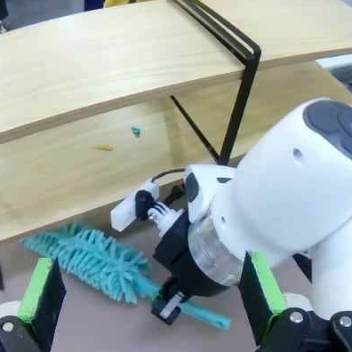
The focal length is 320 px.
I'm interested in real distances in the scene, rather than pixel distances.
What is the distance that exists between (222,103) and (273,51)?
207mm

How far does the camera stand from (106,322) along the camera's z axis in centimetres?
48.7

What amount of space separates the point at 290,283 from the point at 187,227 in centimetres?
34.8

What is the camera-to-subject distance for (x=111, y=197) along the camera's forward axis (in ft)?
1.451

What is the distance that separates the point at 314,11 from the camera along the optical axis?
48.7 cm

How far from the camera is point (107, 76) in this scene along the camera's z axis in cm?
31.7

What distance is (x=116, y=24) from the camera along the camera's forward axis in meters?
0.385

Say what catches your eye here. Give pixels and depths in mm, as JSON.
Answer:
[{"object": "duster", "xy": [94, 261], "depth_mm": 452}]

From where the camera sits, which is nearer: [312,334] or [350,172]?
[312,334]

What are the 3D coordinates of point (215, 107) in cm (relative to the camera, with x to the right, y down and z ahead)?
(7.2, -12.2, 56.9)

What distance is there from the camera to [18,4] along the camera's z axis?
8.845ft

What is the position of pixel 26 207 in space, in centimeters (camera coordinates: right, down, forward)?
(-20.9, 4.5, 42.0)

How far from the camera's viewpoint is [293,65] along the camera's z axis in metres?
0.681

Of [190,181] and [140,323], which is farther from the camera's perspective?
[140,323]

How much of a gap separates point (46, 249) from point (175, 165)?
0.807 ft

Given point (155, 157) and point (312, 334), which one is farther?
point (155, 157)

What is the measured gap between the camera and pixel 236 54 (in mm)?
352

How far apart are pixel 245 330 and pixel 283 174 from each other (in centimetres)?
40.9
